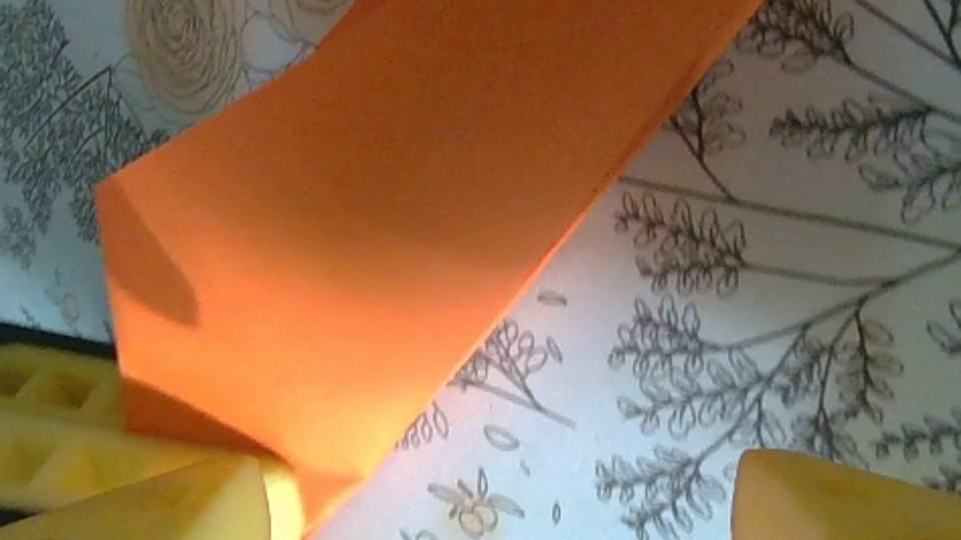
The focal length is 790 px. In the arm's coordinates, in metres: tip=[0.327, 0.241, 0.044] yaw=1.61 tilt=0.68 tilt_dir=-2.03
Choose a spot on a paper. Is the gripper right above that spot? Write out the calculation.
Paper: pixel (448, 172)
Going straight down, the gripper lands at: (615, 408)
Gap right in the image ≈ -0.014 m
Gap up in the image ≈ 0.036 m
Image right, in the arm's axes = (cos(yaw), sin(yaw)) = (cos(1.61), sin(1.61)) = (-0.039, 0.999)
Image up, in the arm's axes = (-sin(yaw), cos(yaw)) = (-0.999, -0.039)
Move = gap right × image right + gap up × image up = -0.014 × (-0.039, 0.999) + 0.036 × (-0.999, -0.039) = (-0.035, -0.015) m
Goal = tip + move = (0.327, 0.241) + (-0.035, -0.015) = (0.292, 0.226) m
Length of the move = √((-0.035)² + (-0.015)²) = 0.038 m
Lined up (within 0.02 m)? 0.038 ≥ 0.02, so no
